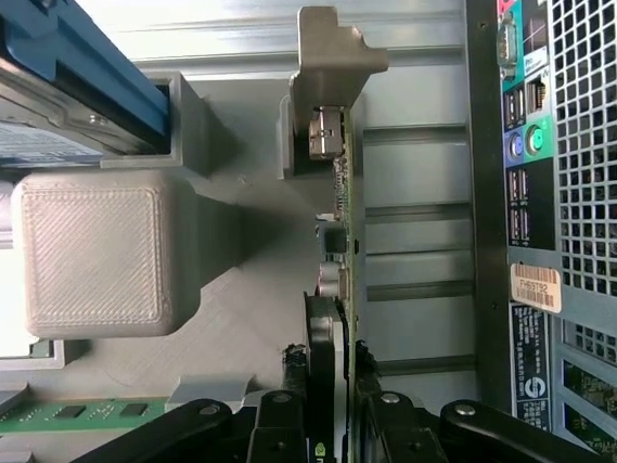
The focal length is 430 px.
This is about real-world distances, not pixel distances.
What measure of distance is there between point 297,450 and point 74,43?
10.4 cm

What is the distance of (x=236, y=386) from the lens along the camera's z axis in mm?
205

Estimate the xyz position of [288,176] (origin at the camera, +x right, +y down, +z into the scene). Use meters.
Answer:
(-0.009, -0.026, 0.204)

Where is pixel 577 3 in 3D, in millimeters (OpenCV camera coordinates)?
(93, -79, 148)

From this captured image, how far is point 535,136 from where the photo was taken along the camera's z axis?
0.176 m

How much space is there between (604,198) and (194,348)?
18.4 centimetres

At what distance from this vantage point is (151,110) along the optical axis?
156mm

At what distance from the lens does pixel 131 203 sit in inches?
2.80

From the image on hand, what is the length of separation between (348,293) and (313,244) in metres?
0.073

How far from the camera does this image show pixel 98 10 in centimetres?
21.4

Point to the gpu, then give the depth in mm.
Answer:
[335, 296], 150 mm

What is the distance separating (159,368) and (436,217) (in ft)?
0.521

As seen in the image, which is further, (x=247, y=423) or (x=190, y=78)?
(x=190, y=78)

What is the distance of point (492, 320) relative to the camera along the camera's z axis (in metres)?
0.207

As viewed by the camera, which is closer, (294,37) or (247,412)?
(247,412)

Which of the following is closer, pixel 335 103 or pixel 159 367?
pixel 335 103

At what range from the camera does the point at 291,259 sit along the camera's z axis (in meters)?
0.213

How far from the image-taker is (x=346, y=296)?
0.145 meters
